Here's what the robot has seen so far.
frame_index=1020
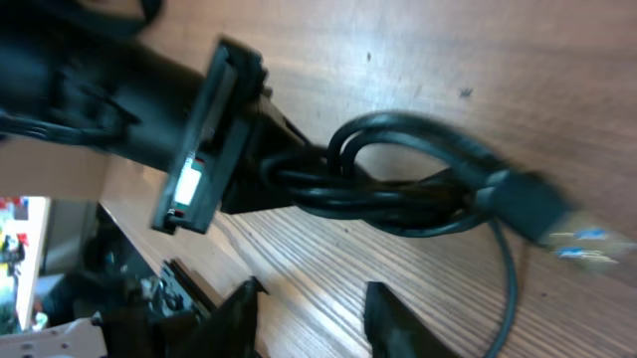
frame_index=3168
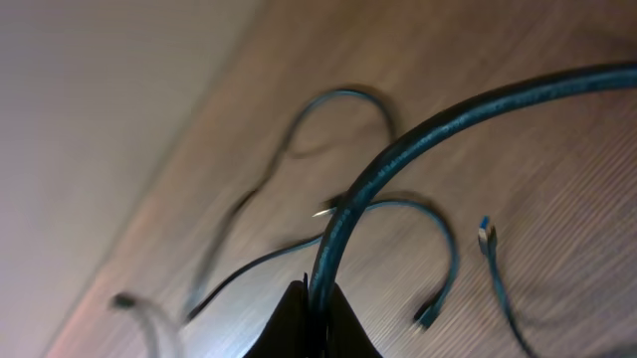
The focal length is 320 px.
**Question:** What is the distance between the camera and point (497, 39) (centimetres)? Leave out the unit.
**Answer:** 27.4

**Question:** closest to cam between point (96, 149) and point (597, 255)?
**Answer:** point (597, 255)

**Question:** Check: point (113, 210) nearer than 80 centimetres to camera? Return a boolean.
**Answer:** true

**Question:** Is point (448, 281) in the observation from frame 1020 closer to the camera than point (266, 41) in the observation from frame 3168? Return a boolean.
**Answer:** true

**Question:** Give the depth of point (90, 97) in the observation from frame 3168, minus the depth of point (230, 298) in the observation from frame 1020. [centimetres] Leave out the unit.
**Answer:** 24.2

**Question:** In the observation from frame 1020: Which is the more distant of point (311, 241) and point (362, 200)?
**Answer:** point (311, 241)

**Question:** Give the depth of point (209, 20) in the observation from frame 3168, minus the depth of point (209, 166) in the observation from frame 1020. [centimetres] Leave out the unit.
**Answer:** 20.2

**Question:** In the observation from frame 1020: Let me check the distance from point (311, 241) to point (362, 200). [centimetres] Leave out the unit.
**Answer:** 23.5

